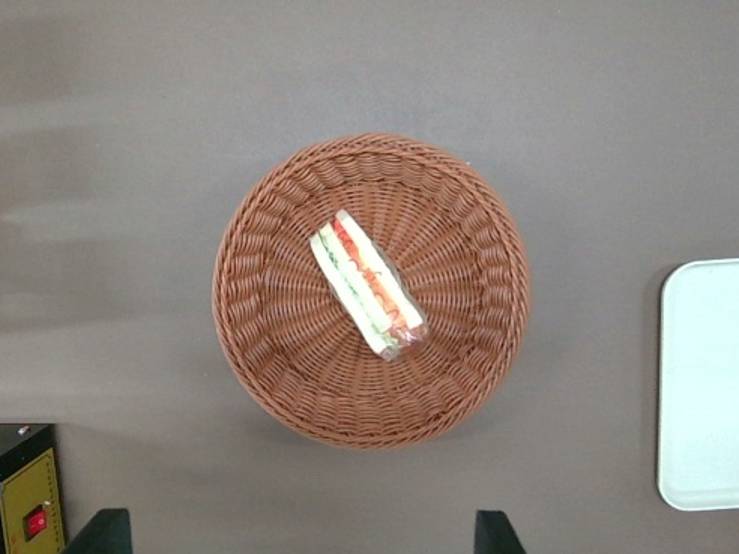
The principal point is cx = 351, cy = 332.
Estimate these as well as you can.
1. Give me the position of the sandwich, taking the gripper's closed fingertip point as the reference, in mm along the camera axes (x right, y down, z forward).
(27, -93, 328)
